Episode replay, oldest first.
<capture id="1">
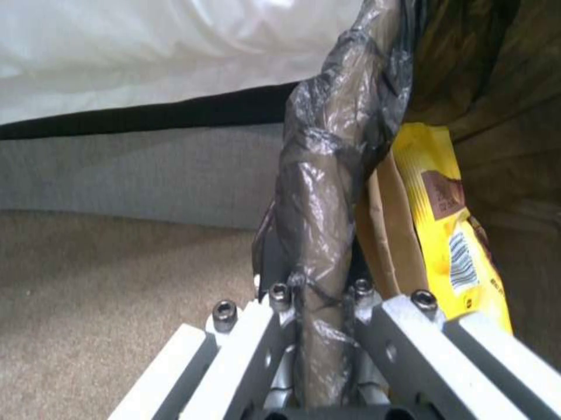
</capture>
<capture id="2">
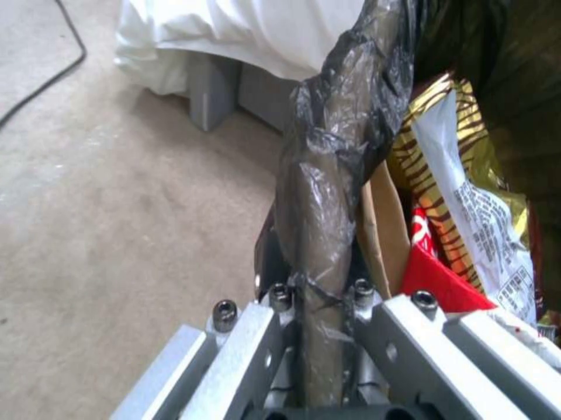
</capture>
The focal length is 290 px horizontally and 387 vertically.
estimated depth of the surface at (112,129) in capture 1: 369 mm
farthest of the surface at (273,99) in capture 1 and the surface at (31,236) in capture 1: the surface at (31,236) in capture 1
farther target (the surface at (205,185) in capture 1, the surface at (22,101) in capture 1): the surface at (205,185) in capture 1
